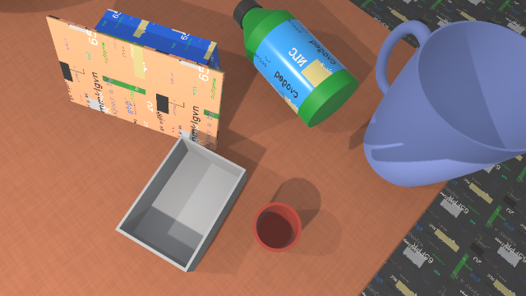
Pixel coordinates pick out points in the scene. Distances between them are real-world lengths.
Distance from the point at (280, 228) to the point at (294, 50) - 157 mm
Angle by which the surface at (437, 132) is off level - 90 deg
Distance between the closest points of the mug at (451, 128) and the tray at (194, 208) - 114 mm
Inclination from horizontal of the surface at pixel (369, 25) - 0 deg
